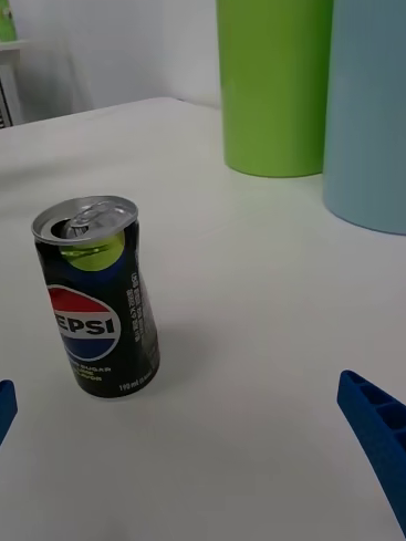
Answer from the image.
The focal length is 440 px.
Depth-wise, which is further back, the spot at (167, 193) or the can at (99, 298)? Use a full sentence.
Comparing the spot at (167, 193) with the can at (99, 298), the object at greater depth is the spot at (167, 193).
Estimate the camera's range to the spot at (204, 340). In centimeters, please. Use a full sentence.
The spot at (204, 340) sits 28.3 cm from the camera.
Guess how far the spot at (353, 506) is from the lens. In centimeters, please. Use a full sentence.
The camera is separated from the spot at (353, 506) by 18.8 cm.
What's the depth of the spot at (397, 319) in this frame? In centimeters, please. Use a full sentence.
Along the camera's viewing axis, the spot at (397, 319) is 29.1 cm out.
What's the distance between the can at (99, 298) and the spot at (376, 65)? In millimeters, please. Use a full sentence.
The straight-line distance between the can at (99, 298) and the spot at (376, 65) is 276 mm.
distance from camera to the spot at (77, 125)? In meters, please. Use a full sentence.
Looking through the camera, the spot at (77, 125) is about 0.818 m away.
